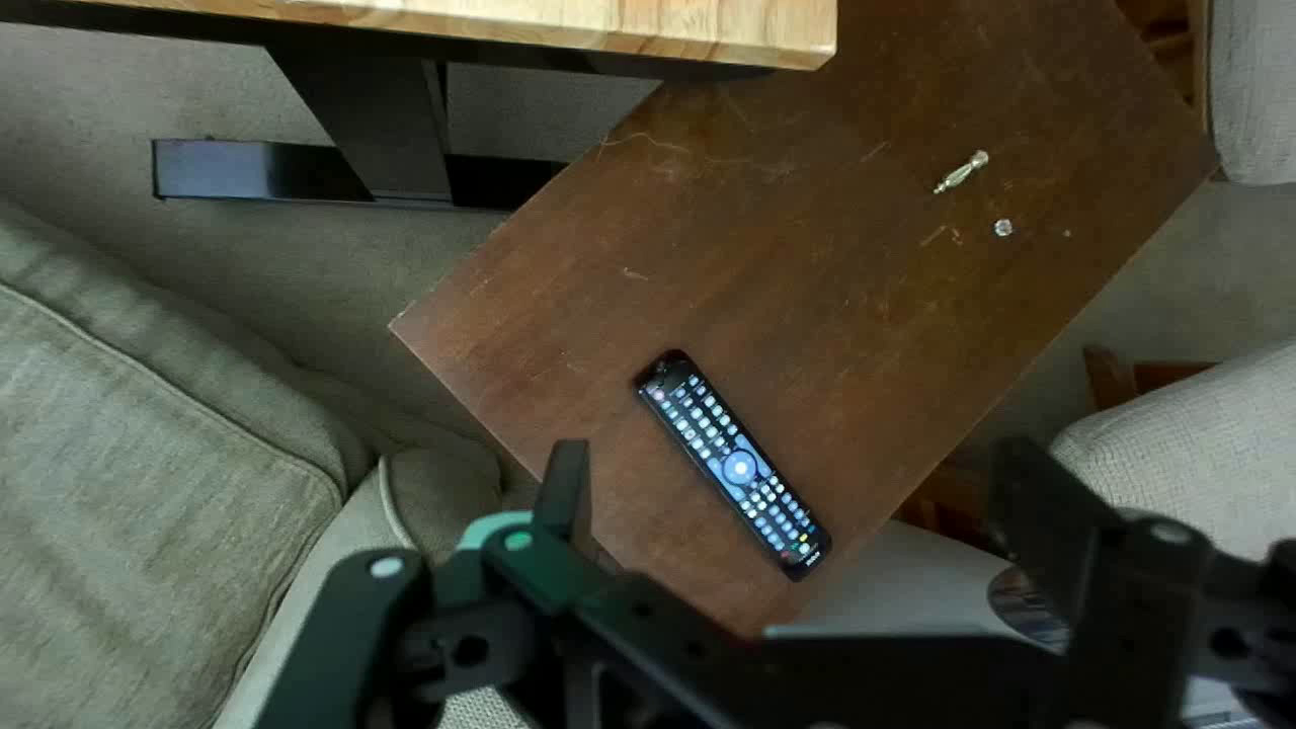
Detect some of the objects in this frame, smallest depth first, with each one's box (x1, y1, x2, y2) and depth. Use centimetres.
- black remote control: [635, 350, 831, 581], 57.9 cm
- beige sofa: [0, 202, 499, 728], 65.4 cm
- beige sofa: [1051, 340, 1296, 560], 80.1 cm

